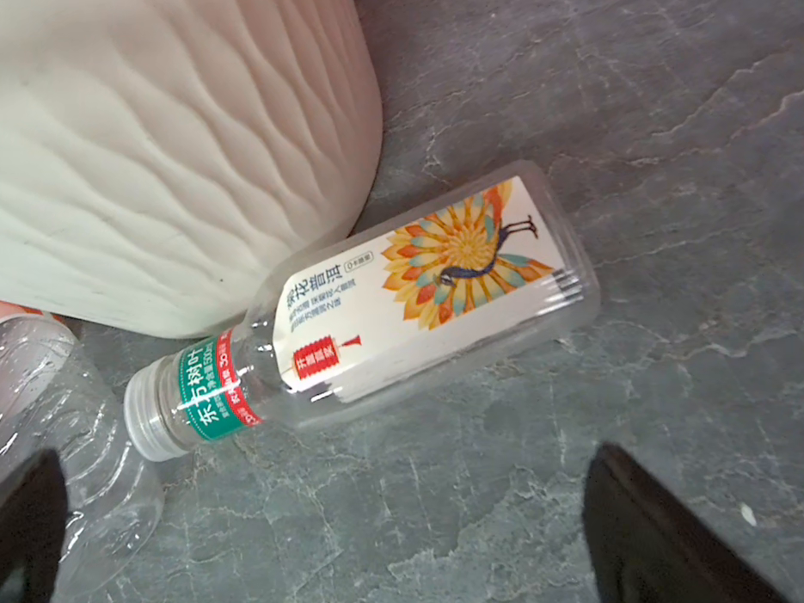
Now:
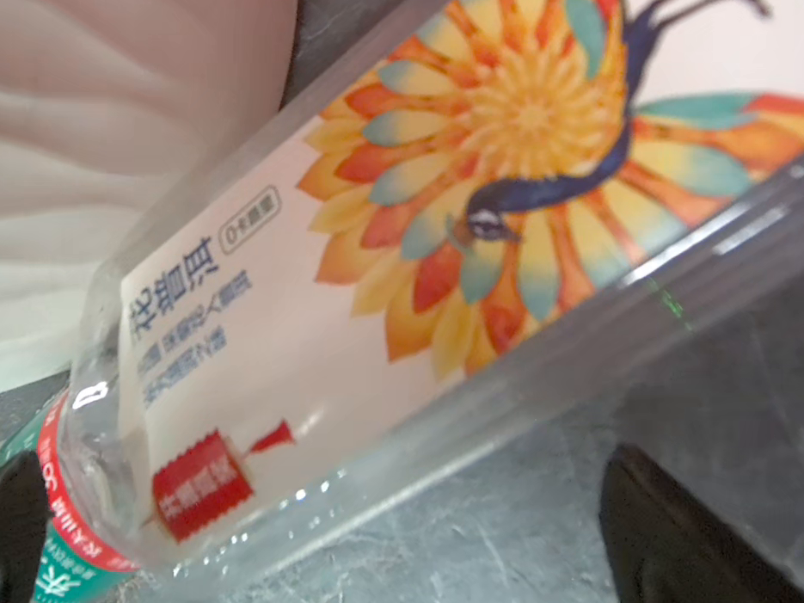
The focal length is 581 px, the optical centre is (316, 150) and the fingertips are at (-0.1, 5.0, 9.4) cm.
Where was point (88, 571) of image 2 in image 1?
[227, 413]
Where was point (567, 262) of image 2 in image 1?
[469, 297]
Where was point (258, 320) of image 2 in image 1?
[356, 297]
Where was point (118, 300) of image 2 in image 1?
[285, 284]
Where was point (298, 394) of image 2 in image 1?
[366, 326]
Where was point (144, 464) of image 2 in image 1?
[289, 347]
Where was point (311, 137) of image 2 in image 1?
[389, 237]
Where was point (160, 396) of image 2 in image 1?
[304, 321]
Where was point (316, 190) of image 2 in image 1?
[388, 256]
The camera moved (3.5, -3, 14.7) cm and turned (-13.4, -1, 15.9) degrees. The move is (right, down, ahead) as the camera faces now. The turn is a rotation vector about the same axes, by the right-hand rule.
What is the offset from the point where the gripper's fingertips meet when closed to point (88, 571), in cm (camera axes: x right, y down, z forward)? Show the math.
Same point in image 1: (227, 413)
Lens distortion: small
With the camera's turn undone = (227, 413) rotated by (13.4, 1, -15.9) degrees = (295, 275)
Shift in y = 275 - 571 = -296 px
Pixels from centre = 275 - 150 = 125 px
Depth = (focal length × move down - pixels from centre × move ahead) / shift = (581 × (-3) - 125 × 14.7) / (-296) = (-1743 - 1837.5) / (-296) = -3580.5 / (-296) = 12.1 cm
Right of the camera ≈ -4.7 cm
Down from the camera ≈ 8.2 cm
Offset = (right, down, depth) - fingertips = (-4.7, 8.2, 12.1) - (-0.1, 5.0, 9.4) = (-4.6, 3.2, 2.7) cm
Is that point where the fingertips would close? no
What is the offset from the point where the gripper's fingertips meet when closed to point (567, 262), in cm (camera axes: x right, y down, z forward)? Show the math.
Same point in image 1: (469, 297)
Lens distortion: small, but non-square pixels can throw off triangulation
Estimated depth ≈ 6.9 cm
Right of the camera = (x - centre x) × depth / focal length = (567 - 316) × 6.9 / 581 = 3.0 cm
Down from the camera = (y - centre y) × depth / focal length = (262 - 150) × 6.9 / 581 = 1.3 cm
Offset = (right, down, depth) - fingertips = (3.0, 1.3, 6.9) - (-0.1, 5.0, 9.4) = (3.1, -3.7, -2.5) cm
Is that point where the fingertips would close? no
